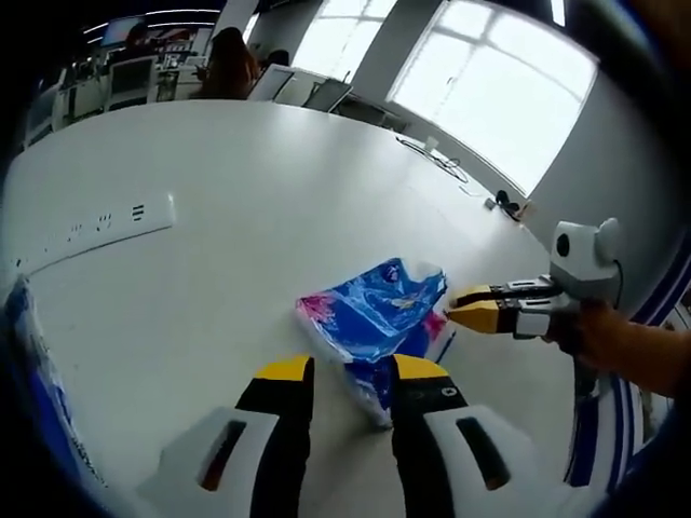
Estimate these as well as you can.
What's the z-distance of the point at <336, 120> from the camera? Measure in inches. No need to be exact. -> 30 inches.
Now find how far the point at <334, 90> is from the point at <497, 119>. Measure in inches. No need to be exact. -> 61 inches.
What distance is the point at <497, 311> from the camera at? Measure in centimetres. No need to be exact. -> 16 centimetres.
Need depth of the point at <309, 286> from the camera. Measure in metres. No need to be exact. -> 0.19 metres.
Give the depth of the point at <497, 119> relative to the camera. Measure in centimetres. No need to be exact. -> 144 centimetres.
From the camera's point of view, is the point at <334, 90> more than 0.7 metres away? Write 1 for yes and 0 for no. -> 1
